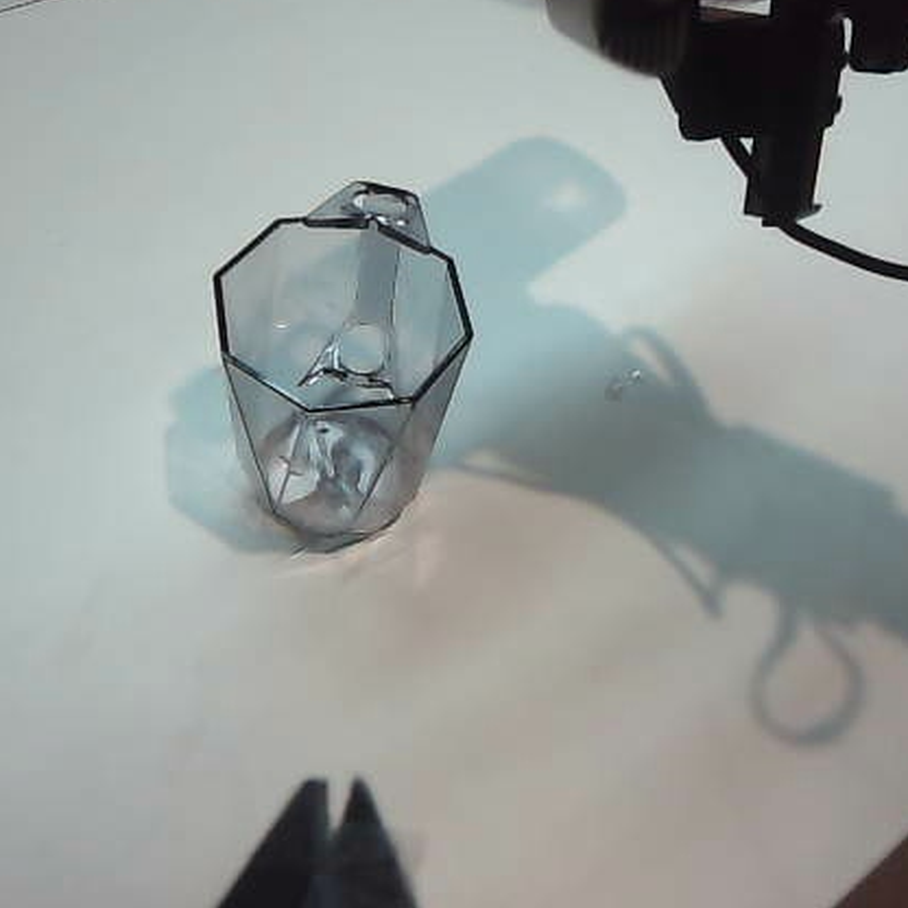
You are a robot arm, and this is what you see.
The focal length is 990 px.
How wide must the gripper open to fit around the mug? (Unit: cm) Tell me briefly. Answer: About 7.6 cm.
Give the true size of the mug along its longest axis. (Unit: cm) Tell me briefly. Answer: My estimate is 11.7 cm.
